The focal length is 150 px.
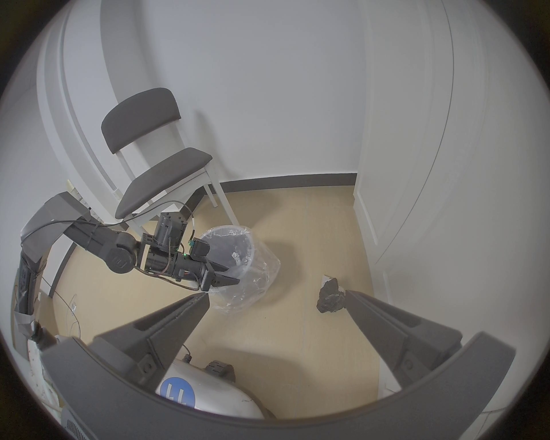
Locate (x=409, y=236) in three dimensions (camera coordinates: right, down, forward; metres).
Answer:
(0.309, 0.037, 0.268)

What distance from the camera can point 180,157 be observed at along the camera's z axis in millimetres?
533

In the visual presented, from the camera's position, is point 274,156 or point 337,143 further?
point 274,156

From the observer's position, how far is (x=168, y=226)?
23.7 cm

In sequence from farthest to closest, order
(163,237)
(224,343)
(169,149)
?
(169,149), (224,343), (163,237)

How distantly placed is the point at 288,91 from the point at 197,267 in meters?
0.80

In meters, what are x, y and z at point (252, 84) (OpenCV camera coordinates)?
(-0.107, -0.654, 0.556)

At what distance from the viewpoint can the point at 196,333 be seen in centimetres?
46.1

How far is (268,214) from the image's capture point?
33.23 inches

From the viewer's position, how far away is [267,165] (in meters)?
0.89

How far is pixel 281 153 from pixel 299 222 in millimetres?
414

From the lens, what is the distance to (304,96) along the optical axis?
1.885 feet

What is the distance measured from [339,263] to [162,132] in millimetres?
1201

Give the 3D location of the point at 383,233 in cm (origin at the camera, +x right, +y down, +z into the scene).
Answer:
(34.0, 4.1, 39.8)

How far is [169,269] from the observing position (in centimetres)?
24.0

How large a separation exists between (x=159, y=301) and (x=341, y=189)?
3.982 feet

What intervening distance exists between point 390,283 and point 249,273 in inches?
15.67

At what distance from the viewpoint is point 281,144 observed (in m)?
0.78

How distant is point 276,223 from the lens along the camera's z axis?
78.8 cm

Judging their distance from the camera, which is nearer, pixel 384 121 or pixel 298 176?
pixel 384 121

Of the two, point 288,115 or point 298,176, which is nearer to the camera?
point 288,115

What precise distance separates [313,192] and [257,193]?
1.240 feet

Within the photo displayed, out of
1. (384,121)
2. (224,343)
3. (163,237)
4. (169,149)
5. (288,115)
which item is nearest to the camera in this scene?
(163,237)
